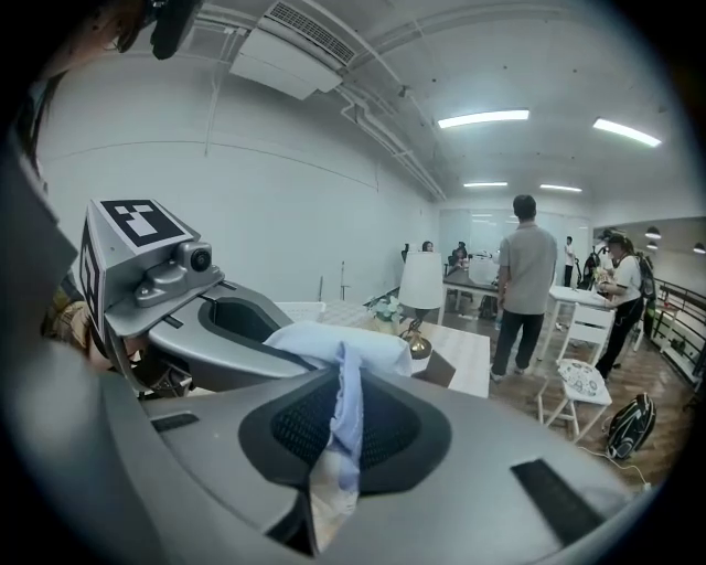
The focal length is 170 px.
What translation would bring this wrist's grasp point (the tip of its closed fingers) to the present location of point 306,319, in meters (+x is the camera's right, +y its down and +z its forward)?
(-0.155, 0.080, 0.463)

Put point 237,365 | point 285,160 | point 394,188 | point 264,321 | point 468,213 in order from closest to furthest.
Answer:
point 237,365, point 264,321, point 285,160, point 394,188, point 468,213

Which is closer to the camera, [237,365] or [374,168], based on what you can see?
[237,365]

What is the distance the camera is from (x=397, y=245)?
11.686 feet

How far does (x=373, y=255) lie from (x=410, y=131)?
284.1 centimetres

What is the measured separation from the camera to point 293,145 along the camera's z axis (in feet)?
4.89

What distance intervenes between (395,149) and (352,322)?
2.90 m

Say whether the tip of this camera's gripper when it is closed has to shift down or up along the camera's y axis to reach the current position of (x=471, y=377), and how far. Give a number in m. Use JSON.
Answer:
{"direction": "down", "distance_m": 0.258}

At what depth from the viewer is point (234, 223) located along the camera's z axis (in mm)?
1247

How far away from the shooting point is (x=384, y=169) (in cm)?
285.6

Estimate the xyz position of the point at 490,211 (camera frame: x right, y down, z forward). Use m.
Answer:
(4.413, -2.250, 4.182)

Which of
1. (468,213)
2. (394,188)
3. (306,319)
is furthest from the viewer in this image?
(468,213)

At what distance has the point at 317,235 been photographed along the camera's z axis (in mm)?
1947

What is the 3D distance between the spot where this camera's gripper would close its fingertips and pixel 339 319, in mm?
813

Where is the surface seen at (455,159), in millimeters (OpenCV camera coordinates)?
(2959, -3516, 3696)

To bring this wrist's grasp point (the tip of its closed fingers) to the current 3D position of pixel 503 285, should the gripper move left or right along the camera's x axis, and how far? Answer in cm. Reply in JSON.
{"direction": "right", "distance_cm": 145.2}

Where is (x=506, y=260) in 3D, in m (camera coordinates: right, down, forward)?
(1.455, -0.196, 1.227)

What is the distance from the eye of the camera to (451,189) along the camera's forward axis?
190.85 inches

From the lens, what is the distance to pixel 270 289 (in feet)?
5.25

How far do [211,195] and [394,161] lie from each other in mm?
3475

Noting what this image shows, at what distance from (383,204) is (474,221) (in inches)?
150.88

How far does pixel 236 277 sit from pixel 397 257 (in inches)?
123.62

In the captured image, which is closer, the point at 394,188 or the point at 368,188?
the point at 368,188

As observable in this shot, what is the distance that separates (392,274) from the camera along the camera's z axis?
352.2cm

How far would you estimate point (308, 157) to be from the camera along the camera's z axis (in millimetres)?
1659

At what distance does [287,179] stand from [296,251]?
783mm

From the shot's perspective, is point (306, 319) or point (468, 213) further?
point (468, 213)
